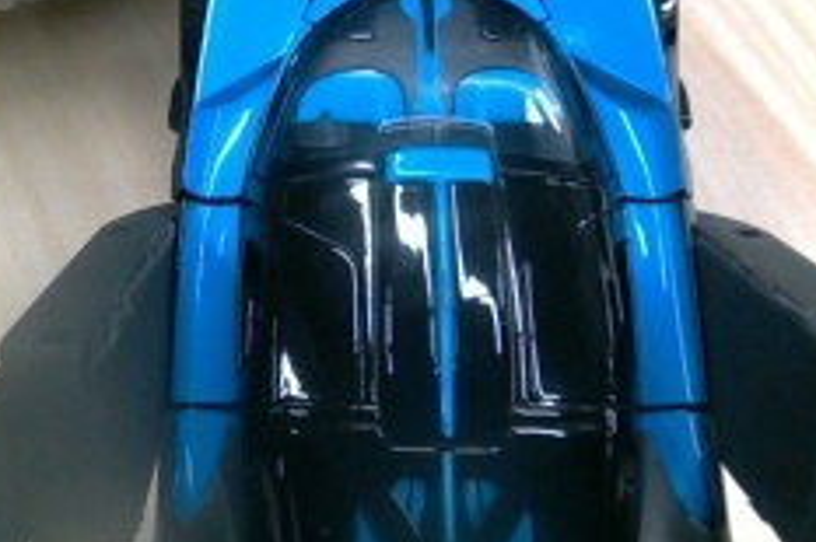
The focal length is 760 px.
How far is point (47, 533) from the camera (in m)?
0.066
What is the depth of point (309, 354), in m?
0.077
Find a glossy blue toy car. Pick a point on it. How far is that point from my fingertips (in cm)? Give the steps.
Where the fingertips would meet: pixel (416, 256), depth ≈ 11.2 cm
Glossy blue toy car: pixel (443, 463), depth ≈ 7.4 cm
Forward = object depth - fingertip depth = 7.4 - 11.2 = -3.8 cm
Right of the fingertips ≈ 0.0 cm
Down from the fingertips ≈ 1.8 cm
Distance = √(forward² + right² + down²) = √((-3.8)² + 0.0² + 1.8²) = 4.2 cm
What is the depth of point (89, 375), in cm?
6.3
